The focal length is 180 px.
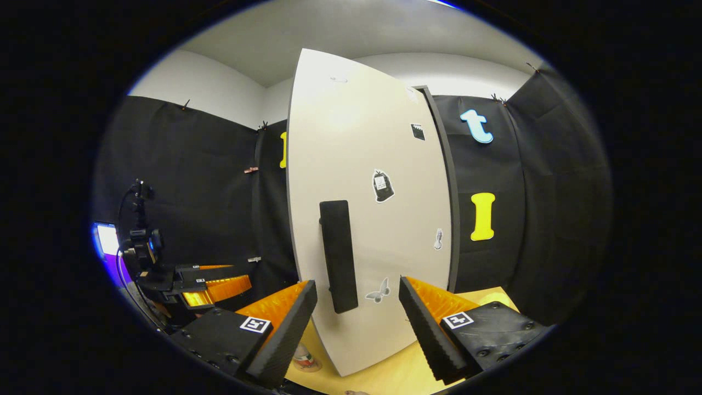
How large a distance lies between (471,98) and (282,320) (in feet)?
4.688

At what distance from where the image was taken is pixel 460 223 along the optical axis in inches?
32.62

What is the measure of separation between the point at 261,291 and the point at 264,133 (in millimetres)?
1294

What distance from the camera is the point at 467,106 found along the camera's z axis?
0.809 m

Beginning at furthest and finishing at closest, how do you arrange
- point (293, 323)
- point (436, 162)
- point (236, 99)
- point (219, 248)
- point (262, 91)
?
point (262, 91), point (236, 99), point (219, 248), point (436, 162), point (293, 323)

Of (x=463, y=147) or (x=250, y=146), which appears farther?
(x=250, y=146)

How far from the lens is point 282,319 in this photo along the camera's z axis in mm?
79

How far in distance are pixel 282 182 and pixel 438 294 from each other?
1.075 metres

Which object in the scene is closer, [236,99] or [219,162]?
[219,162]

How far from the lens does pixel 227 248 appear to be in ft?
2.549

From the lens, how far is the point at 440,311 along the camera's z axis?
0.263 feet

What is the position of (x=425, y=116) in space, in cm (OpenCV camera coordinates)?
(17.3, -23.2, 34.8)

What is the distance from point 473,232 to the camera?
0.803 m

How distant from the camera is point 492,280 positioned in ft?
2.399

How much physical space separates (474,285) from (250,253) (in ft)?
4.598

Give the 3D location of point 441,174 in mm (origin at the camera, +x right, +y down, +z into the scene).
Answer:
(195, -67, 349)

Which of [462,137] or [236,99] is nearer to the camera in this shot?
[462,137]

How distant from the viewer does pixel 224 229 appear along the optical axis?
0.796m

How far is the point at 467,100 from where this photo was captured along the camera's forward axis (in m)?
0.807

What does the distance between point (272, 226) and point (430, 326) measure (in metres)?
1.098

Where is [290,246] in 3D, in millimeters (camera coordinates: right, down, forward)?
(-372, 301, 972)

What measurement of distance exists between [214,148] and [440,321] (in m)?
1.285

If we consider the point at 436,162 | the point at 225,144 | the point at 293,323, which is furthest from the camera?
the point at 225,144
